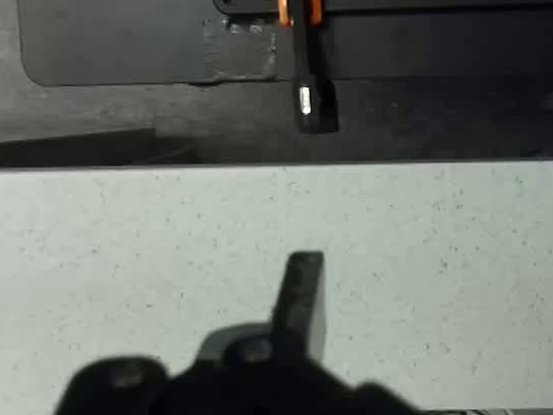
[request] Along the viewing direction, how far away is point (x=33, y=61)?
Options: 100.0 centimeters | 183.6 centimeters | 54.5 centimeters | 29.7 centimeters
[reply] 54.5 centimeters
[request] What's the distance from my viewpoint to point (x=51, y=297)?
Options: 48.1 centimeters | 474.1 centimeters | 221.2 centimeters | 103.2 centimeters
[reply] 48.1 centimeters
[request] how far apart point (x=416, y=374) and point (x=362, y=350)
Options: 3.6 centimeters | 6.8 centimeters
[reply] 3.6 centimeters
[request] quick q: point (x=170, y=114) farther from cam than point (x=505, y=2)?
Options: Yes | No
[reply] Yes
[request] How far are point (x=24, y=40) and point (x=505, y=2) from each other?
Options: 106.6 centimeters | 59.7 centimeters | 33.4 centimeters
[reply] 33.4 centimeters
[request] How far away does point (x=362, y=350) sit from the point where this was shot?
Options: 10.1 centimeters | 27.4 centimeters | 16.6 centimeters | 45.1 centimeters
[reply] 45.1 centimeters
